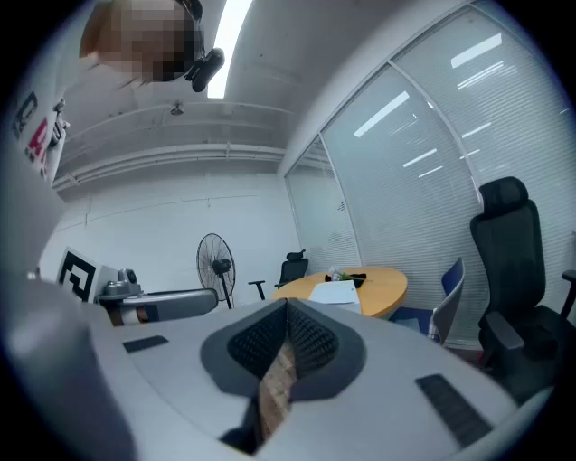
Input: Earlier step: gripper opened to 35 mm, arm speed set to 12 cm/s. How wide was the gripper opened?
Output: 35 mm
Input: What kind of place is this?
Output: An office-like room
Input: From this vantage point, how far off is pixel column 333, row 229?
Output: about 158 centimetres
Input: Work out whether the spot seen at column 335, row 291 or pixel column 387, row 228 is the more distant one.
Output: pixel column 387, row 228
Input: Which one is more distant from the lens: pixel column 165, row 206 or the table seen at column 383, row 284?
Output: pixel column 165, row 206
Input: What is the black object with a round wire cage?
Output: Fan
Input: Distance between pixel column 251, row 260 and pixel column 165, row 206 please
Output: about 166 centimetres
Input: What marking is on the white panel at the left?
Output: A black and white square marker
